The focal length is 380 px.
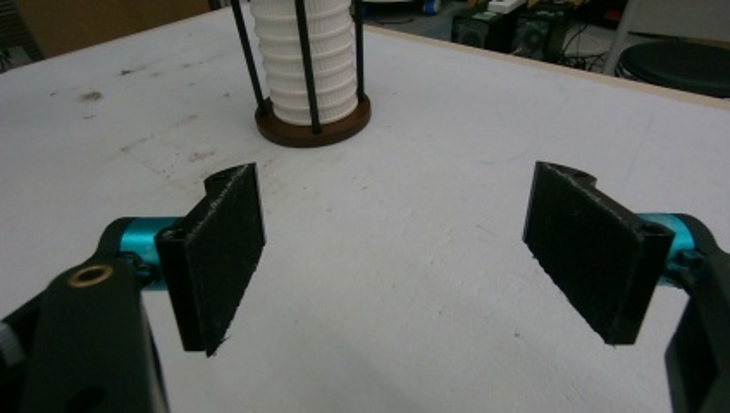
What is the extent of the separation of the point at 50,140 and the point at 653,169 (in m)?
0.512

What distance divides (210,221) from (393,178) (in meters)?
0.210

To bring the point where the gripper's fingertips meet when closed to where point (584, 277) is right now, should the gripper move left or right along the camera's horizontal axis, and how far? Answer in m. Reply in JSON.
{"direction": "right", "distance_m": 0.041}

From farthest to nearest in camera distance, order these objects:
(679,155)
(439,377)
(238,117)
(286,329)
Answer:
1. (238,117)
2. (679,155)
3. (286,329)
4. (439,377)

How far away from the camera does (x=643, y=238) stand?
6.8cm

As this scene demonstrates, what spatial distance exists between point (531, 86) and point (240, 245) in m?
0.375

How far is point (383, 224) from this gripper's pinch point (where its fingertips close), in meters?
0.131

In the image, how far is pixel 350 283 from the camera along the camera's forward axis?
0.688ft

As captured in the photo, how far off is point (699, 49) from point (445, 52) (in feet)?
3.074

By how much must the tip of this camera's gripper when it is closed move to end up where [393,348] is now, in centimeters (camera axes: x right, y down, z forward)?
(0.5, 6.2, 6.8)

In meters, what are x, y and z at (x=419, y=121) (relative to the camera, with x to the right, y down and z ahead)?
(0.049, -0.077, 0.339)

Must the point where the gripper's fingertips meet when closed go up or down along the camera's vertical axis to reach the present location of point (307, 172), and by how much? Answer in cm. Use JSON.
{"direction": "up", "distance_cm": 3.2}

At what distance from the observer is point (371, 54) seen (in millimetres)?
471

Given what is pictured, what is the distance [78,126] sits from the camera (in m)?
0.365

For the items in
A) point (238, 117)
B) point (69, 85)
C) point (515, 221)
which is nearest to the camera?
point (515, 221)

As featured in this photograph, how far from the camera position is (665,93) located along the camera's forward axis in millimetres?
357

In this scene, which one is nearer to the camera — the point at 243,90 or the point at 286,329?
the point at 286,329

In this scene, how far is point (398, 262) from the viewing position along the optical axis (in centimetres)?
21.9

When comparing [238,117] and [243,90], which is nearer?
[238,117]

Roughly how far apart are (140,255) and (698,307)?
108mm

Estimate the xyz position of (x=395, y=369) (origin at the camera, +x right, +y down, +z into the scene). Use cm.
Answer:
(1.4, 7.6, 17.3)

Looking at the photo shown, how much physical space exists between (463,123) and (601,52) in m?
2.126

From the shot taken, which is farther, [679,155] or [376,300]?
[679,155]

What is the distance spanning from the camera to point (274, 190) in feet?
0.901

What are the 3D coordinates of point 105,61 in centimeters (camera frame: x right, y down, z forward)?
(-34.8, -19.5, 49.8)

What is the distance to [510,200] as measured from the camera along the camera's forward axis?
25.5 cm

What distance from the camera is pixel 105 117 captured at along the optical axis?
0.375 m
